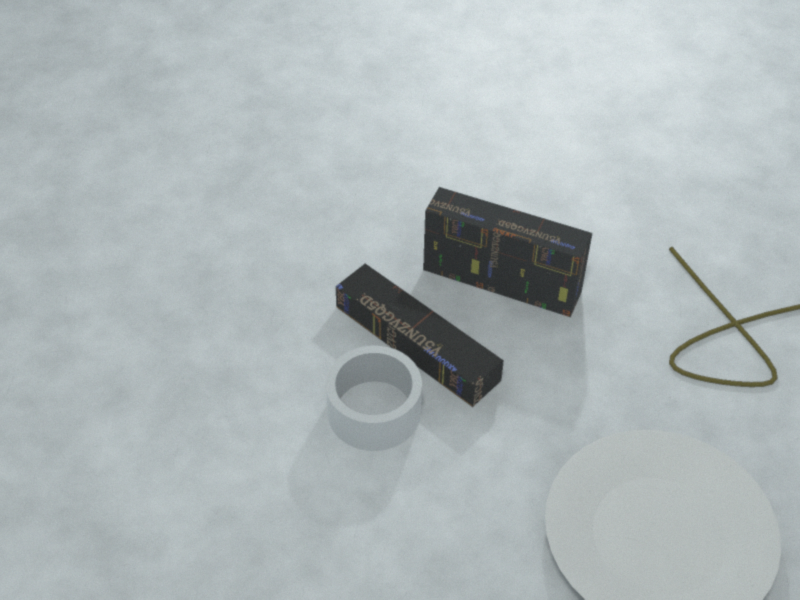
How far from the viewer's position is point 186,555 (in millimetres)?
1131

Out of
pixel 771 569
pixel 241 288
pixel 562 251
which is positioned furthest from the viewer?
pixel 241 288

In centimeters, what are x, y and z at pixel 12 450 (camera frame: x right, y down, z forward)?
(-38.1, 14.8, 120.4)

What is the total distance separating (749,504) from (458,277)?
39.3 cm

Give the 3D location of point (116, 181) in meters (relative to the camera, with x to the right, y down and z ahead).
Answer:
(-0.336, -0.140, 1.452)

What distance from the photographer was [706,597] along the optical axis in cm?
109.9

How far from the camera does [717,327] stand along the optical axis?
4.288 feet

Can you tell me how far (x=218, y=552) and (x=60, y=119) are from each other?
652 millimetres

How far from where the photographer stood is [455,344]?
4.098 feet

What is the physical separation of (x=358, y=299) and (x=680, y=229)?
394 mm

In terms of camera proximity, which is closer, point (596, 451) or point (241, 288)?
point (596, 451)

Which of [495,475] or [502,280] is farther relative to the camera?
[502,280]

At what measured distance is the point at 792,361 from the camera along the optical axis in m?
1.285

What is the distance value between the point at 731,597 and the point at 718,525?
3.11 inches

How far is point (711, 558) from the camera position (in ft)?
3.704

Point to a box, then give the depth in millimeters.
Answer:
(505, 251), 1287 millimeters

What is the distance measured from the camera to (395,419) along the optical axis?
117.6 cm

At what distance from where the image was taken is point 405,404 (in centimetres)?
118.5
